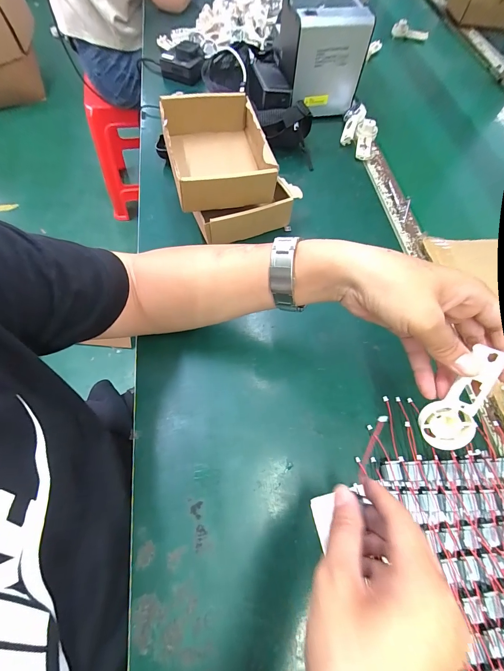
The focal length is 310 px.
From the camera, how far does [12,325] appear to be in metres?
0.21

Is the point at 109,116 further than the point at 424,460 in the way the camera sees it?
Yes

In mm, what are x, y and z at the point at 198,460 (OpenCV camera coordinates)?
(-59, 136, 332)

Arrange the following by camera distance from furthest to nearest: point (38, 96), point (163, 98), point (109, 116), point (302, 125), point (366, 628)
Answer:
point (38, 96) → point (109, 116) → point (302, 125) → point (163, 98) → point (366, 628)

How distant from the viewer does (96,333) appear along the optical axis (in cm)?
31.1

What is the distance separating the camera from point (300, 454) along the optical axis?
33.9 cm

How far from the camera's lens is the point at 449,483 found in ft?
1.03

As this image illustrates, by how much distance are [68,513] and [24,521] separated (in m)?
0.05

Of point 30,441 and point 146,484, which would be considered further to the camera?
point 146,484

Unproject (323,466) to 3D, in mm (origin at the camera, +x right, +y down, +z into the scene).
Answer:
(78, 143, 332)

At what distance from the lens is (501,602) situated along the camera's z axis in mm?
273

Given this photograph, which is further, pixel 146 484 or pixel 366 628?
pixel 146 484

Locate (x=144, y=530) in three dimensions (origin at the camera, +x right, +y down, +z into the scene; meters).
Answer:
(-0.107, 0.194, 0.304)

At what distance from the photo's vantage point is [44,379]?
249 millimetres

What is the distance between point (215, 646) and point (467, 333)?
351 mm

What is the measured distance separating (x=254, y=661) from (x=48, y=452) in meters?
0.25

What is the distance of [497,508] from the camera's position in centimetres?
30.8

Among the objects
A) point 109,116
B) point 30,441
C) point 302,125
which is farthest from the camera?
point 109,116

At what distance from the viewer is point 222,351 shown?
38.9 centimetres

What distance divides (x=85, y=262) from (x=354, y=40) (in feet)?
1.90

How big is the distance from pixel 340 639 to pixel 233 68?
863 millimetres

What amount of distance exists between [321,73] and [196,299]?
520 mm

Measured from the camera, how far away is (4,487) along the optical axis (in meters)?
0.19
